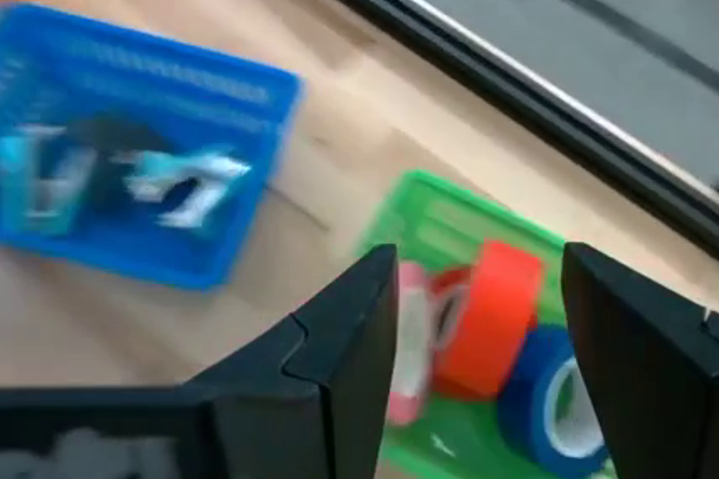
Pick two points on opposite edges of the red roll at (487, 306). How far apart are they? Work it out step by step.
Physical size: about 6.5 cm
Opposite edges: (487, 239), (487, 399)
Size in the image = 399 - 239 = 160 px
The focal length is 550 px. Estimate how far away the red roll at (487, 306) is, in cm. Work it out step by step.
Distance = focal length * physical size / size in the image = 550 * 6.5 / 160 = 22.3 cm
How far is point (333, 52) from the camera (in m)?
0.350
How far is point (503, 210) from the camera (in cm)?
25.4
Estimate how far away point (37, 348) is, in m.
0.248
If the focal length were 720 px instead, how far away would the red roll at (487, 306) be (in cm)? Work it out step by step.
Distance = focal length * physical size / size in the image = 720 * 6.5 / 160 = 29.2 cm
